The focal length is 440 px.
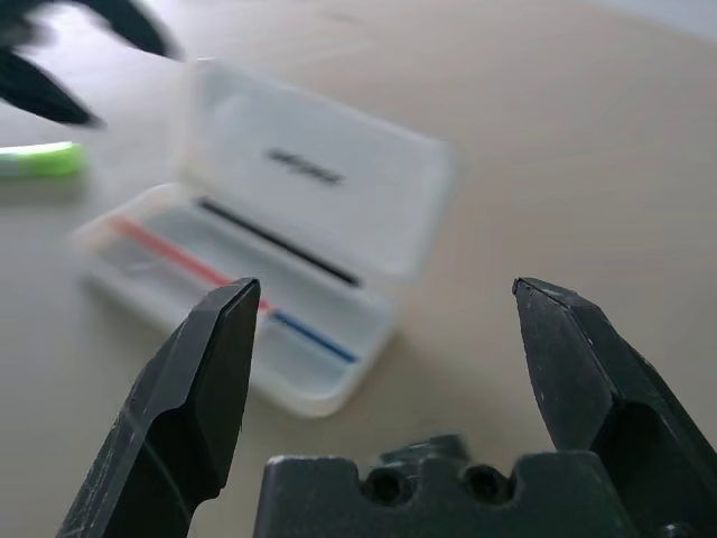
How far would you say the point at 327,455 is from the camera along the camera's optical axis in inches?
8.17

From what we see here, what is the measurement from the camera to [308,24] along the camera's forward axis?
646 millimetres

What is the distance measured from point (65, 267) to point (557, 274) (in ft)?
1.053

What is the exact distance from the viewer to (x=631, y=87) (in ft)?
1.821

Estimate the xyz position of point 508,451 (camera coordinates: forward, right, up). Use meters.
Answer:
(0.213, 0.076, -0.088)

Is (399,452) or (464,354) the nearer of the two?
(399,452)

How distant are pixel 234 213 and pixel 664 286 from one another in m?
0.305

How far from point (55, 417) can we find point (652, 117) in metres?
0.612

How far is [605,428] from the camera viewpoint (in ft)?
0.255

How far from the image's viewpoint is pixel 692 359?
0.258 meters

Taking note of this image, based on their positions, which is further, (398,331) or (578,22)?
(578,22)

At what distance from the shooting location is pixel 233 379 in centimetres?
10.0

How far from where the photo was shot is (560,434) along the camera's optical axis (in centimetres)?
9.2

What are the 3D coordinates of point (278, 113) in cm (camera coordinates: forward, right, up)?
(26.7, -4.5, 9.4)

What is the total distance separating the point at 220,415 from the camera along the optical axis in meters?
0.091

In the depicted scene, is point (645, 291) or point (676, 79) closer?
point (645, 291)

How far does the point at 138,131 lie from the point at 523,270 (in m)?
0.350

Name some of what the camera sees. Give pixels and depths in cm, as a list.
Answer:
- highlighter (39, 161): 33.8 cm
- case (280, 246): 30.5 cm
